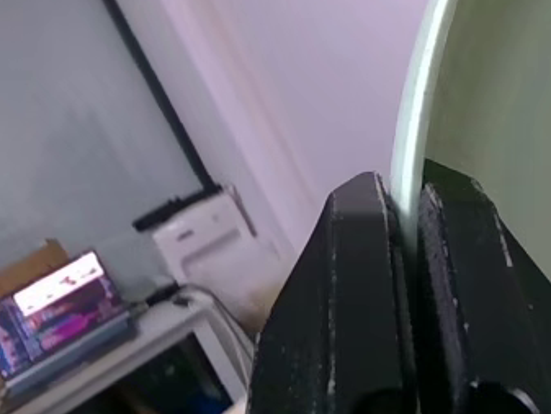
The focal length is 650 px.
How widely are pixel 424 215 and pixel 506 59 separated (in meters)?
0.045

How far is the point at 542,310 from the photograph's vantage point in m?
0.065

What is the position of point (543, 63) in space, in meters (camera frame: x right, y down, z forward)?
(0.049, -0.026, 0.112)

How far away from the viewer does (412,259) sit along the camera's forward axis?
0.079m

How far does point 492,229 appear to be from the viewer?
0.234 feet

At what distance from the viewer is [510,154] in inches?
4.32

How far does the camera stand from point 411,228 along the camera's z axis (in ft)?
0.263

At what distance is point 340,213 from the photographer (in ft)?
0.249

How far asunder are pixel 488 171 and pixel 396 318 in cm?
5.1

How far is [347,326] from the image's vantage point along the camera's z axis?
6.4 centimetres

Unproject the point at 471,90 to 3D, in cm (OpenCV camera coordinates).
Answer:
(3.2, -1.9, 10.3)

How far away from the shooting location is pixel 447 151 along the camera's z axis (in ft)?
0.328

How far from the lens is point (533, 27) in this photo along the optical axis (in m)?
0.109

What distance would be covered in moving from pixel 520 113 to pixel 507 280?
0.053 m

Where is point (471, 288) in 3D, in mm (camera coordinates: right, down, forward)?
(20, 8, 66)
